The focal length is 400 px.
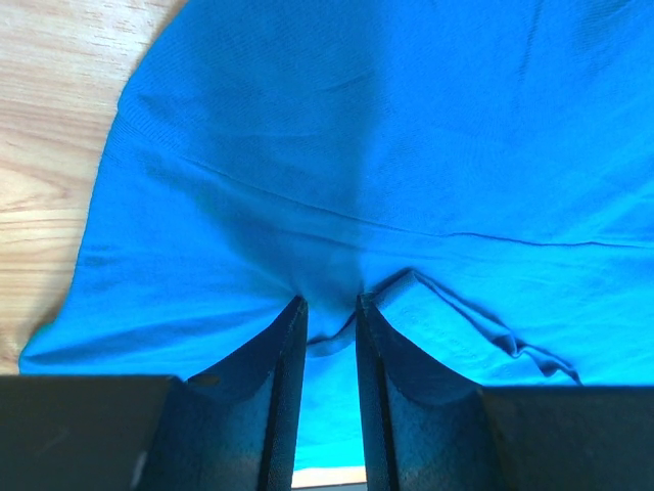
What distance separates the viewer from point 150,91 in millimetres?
84

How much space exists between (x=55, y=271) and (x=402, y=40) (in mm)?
121

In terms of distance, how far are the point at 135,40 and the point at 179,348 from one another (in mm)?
119

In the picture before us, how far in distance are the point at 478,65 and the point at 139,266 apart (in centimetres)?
11.0

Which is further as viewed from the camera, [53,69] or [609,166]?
[609,166]

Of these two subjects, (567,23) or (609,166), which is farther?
(609,166)

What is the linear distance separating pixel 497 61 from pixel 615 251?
0.10 m

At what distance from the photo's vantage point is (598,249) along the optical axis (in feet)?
0.47

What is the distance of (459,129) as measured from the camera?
0.10 meters

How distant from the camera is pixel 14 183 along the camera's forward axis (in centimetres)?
9.8

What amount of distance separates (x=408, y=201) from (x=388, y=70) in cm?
4.0

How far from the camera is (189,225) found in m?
0.11

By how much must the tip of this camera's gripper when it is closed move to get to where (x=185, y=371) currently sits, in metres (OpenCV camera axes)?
(-0.065, 0.035, 0.028)

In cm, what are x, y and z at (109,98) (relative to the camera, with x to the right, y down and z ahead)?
(-4.8, -3.2, 8.5)

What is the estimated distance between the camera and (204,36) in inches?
3.01

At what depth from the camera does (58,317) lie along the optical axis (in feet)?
0.45

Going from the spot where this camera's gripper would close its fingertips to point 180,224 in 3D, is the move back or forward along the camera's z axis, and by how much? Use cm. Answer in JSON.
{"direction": "back", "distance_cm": 3.6}

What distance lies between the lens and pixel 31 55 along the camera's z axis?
0.08m

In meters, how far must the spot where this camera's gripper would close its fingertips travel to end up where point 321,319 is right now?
0.01

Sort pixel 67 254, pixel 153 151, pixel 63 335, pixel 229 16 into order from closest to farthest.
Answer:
pixel 229 16, pixel 153 151, pixel 67 254, pixel 63 335

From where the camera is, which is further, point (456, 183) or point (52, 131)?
point (456, 183)

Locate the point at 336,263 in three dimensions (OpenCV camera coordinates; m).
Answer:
(0.001, 0.005, 0.134)

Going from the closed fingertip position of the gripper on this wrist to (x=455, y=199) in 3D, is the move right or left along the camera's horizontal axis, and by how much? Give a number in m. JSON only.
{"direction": "right", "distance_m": 0.037}

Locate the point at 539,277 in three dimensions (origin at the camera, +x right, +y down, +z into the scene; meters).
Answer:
(0.079, 0.011, 0.153)

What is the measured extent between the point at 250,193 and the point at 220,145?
16 mm

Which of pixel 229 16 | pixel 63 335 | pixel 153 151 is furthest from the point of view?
pixel 63 335

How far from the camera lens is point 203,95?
0.282ft
